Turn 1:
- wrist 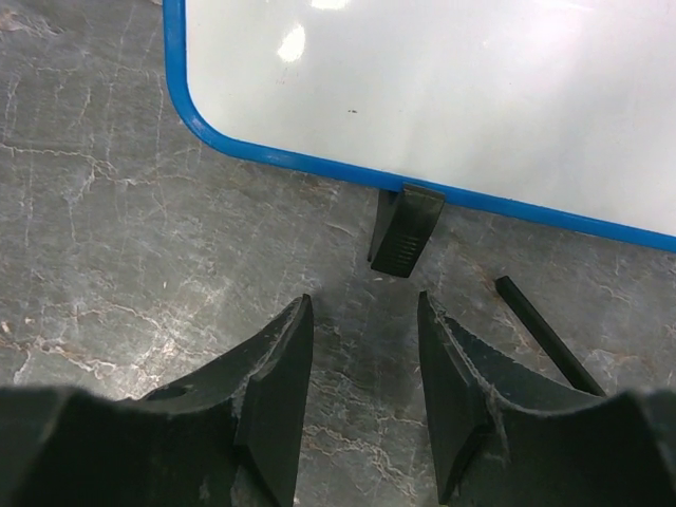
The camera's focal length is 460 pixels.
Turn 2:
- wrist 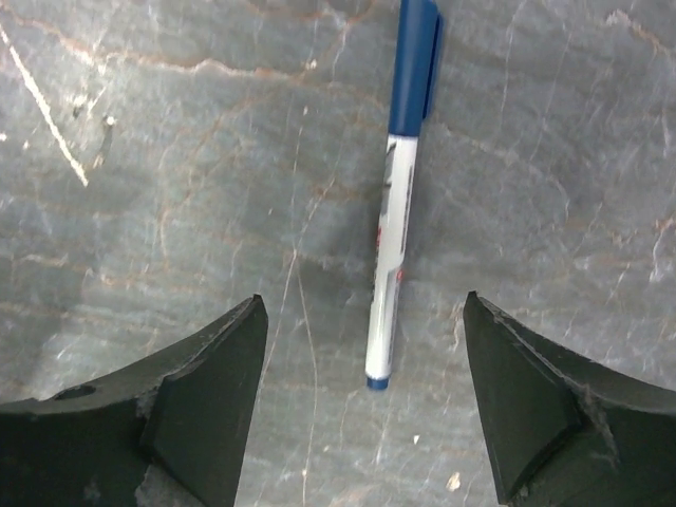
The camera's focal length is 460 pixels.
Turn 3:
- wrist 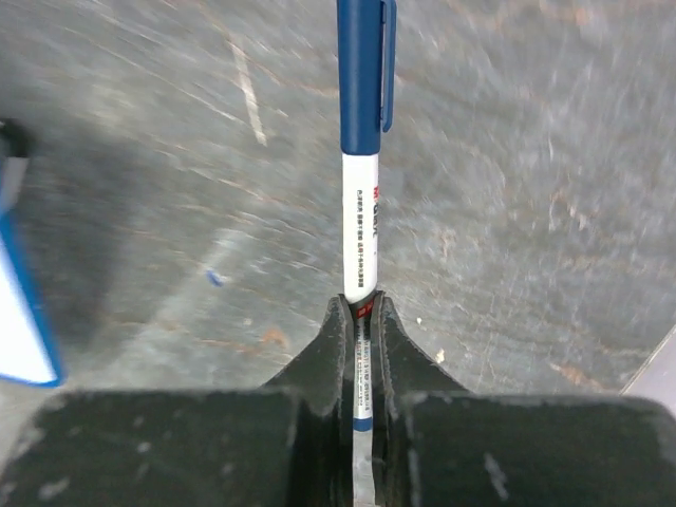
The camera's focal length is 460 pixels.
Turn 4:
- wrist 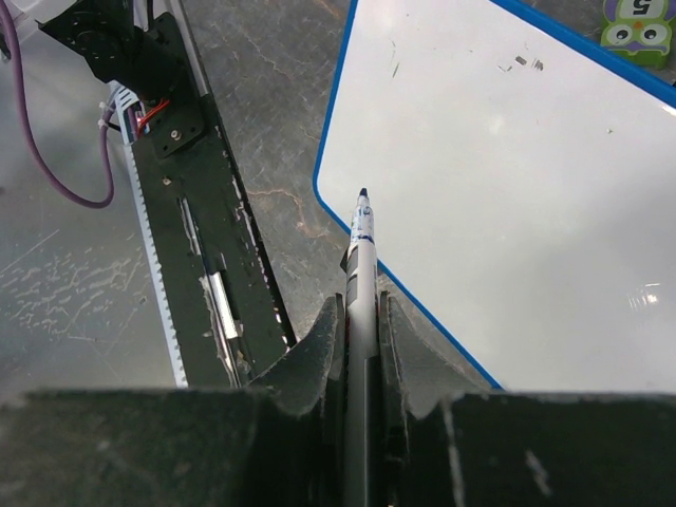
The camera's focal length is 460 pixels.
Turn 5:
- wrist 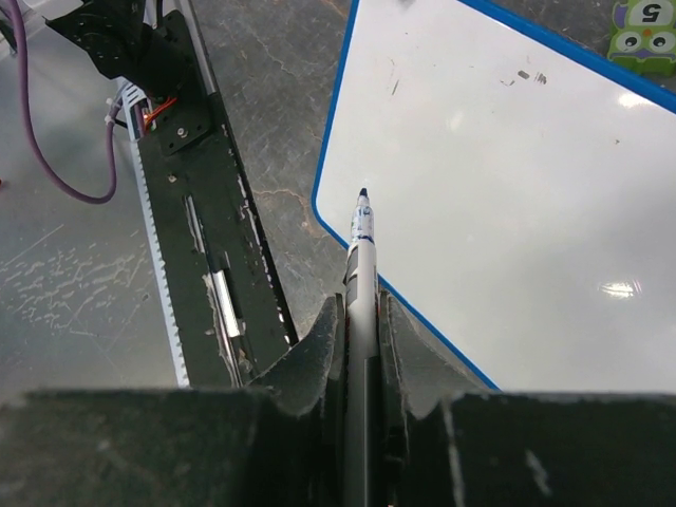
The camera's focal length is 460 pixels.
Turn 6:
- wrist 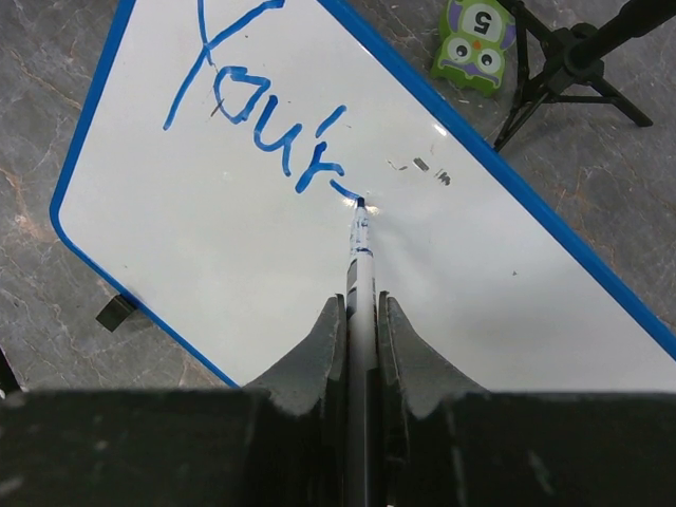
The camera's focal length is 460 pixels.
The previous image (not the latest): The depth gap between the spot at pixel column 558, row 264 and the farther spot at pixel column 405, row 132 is 5.2 centimeters.
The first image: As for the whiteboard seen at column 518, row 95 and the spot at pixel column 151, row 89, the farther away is the spot at pixel column 151, row 89.
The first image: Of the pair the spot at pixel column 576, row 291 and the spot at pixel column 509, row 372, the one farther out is the spot at pixel column 576, row 291.
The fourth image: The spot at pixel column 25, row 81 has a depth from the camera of 69.4 centimeters.
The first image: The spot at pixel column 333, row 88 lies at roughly 11.3 centimeters from the camera.
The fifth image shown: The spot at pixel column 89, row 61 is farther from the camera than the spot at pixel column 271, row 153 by 17.0 centimeters.
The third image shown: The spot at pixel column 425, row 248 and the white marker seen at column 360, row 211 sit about 20.8 centimeters from each other.
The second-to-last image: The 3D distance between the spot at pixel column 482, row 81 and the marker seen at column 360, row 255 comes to 15.7 centimeters.
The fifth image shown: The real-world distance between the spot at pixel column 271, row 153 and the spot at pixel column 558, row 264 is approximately 32.0 centimeters.
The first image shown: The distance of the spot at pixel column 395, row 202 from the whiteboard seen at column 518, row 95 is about 4.3 centimeters.
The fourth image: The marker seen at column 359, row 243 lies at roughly 13.7 centimeters from the camera.
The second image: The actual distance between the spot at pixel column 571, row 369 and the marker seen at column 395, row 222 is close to 8.7 centimeters.
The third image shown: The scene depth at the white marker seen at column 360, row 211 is 13.0 centimeters.
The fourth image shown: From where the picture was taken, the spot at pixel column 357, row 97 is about 31.4 centimeters away.
